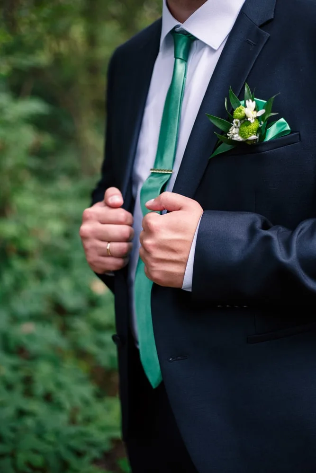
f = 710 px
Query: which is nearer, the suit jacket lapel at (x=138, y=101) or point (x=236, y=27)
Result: Point (x=236, y=27).
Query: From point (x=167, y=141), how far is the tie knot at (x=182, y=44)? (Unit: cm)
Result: ~12.4 centimeters.
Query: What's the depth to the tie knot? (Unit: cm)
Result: ~89.0 centimeters.
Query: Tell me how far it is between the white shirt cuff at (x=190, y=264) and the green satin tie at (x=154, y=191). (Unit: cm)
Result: ~12.0 centimeters.
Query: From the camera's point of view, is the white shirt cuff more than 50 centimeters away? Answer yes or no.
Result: Yes.
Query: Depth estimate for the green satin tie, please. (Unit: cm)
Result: ~88.7 centimeters.
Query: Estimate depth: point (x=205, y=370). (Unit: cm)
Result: ~86.1 centimeters.
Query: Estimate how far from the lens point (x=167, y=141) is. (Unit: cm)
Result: ~88.6 centimeters.
